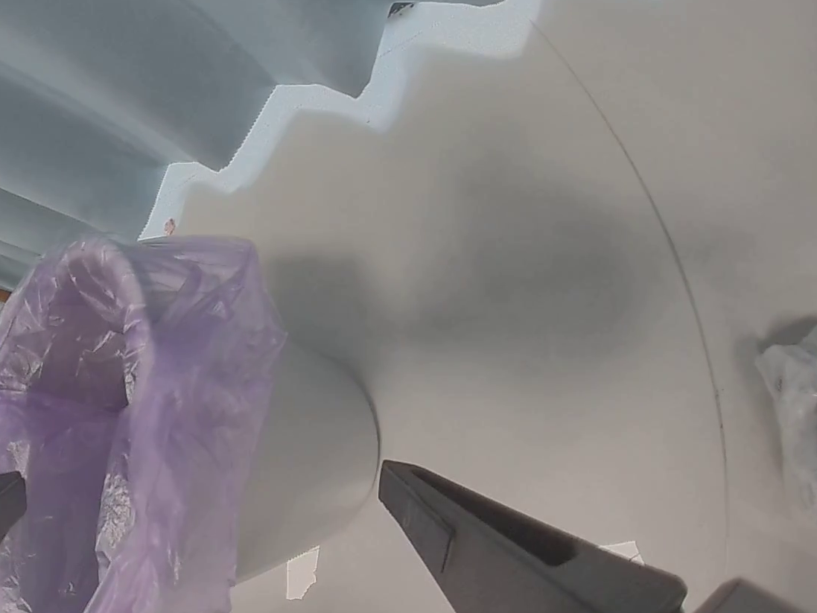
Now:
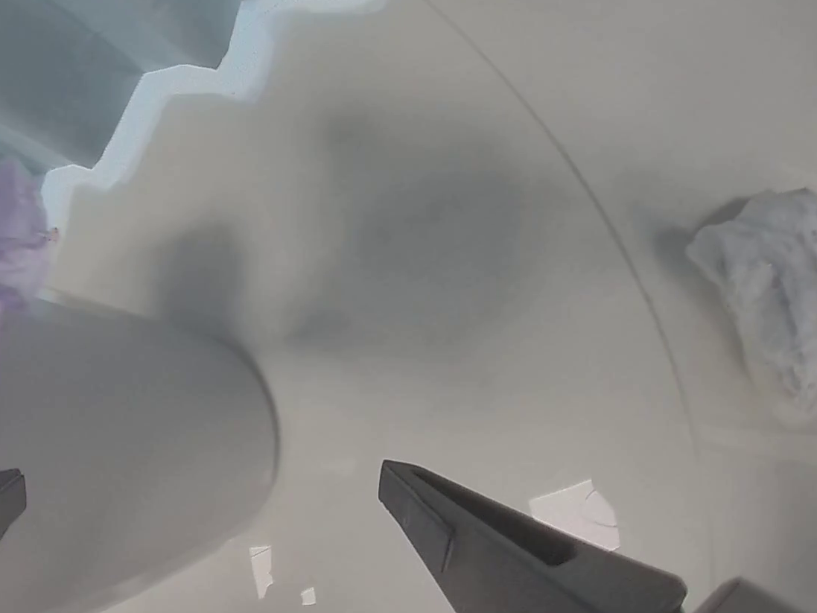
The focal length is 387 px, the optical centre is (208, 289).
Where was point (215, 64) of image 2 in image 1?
[355, 93]
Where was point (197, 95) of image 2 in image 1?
[329, 117]
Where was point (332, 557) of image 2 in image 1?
[402, 567]
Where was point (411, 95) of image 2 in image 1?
[541, 159]
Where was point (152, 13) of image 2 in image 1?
[299, 37]
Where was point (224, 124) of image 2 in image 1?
[356, 152]
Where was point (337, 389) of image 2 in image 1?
[435, 421]
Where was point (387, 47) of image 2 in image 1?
[523, 105]
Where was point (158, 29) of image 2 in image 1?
[301, 51]
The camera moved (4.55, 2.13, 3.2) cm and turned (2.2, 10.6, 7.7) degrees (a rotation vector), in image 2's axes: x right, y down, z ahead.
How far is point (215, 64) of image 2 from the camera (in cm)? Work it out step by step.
In image 1: (355, 93)
Lens distortion: too large to triangulate
Estimated depth ≈ 36.4 cm
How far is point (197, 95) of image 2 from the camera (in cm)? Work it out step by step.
In image 1: (329, 117)
Lens distortion: too large to triangulate
Estimated depth ≈ 40.0 cm
